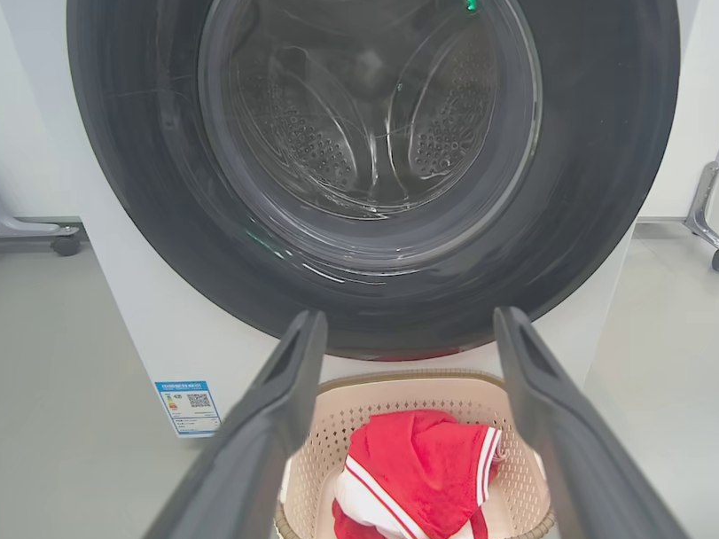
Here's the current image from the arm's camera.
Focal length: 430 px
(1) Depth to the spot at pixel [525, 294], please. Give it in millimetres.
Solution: The camera is 408 millimetres from the spot at pixel [525, 294].
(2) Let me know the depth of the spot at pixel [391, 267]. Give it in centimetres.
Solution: I'd say 46.8 centimetres.
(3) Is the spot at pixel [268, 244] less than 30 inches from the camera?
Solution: Yes
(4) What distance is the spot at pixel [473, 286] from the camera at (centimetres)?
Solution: I'd estimate 44.6 centimetres.
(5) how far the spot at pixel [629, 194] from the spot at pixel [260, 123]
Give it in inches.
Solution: 14.3 inches
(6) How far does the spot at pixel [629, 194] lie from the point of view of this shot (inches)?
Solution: It's about 13.3 inches away.
